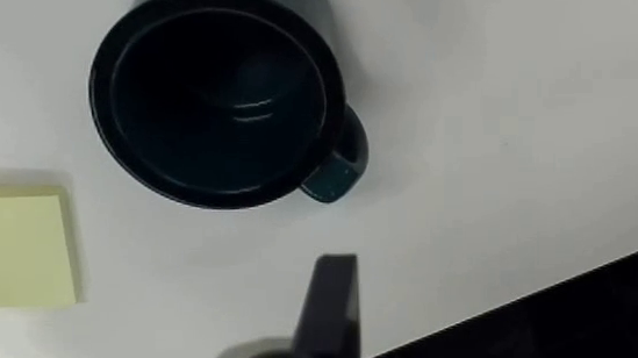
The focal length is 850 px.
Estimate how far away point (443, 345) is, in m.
0.65
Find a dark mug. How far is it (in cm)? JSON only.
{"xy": [226, 120], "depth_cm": 41.0}
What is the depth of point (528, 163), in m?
0.48
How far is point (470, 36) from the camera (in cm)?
44.0
